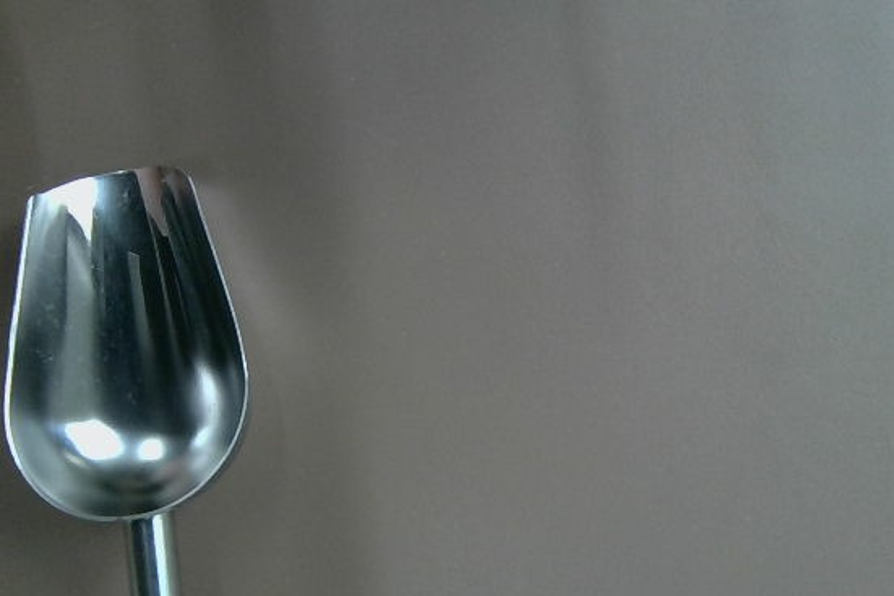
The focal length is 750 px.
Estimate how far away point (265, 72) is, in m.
0.33
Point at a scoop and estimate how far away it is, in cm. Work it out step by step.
Position in the image: (127, 371)
Endpoints: (6, 435), (231, 452)
Size in pixels = √((231 - 6)² + (452 - 435)²) = 226 px
Actual size ≈ 8.7 cm
Distance from the camera = focal length × actual size / size in pixels = 750 × 8.7 / 226 = 28.9 cm
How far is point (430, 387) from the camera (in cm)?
33.8
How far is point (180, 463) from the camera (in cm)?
30.9
